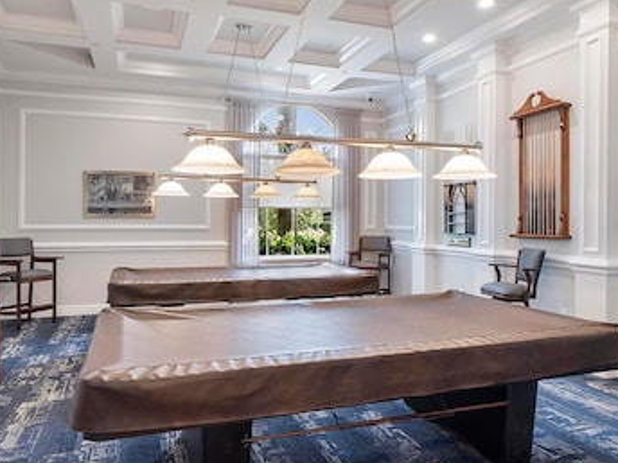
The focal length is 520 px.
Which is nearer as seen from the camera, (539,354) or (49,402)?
(539,354)

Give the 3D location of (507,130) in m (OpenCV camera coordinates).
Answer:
(2.09, -1.07, 5.35)

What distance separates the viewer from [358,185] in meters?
7.91

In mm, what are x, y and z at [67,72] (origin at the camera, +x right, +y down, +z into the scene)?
(-3011, -1994, 6540)

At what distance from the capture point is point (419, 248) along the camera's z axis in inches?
266

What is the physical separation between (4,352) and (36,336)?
66 centimetres

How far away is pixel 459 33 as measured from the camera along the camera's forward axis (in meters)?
5.35

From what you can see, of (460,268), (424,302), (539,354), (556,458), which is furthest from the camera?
(460,268)

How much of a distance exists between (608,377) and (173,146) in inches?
225

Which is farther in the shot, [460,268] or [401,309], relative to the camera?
[460,268]

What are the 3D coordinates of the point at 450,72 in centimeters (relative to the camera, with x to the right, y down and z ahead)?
(173, -195, 623)

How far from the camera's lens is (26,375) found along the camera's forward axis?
4.18 meters

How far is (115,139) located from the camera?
22.7 ft

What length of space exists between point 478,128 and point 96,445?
4.69 meters

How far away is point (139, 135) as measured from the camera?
276 inches

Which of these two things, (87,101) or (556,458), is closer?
(556,458)

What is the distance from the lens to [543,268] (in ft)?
16.0

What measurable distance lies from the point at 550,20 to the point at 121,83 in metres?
5.13

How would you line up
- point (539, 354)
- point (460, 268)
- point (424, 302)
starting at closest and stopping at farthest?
1. point (539, 354)
2. point (424, 302)
3. point (460, 268)

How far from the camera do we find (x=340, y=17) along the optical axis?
4933mm

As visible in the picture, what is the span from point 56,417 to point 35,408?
0.26 m

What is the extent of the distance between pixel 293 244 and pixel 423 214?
216cm

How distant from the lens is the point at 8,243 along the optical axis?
613cm
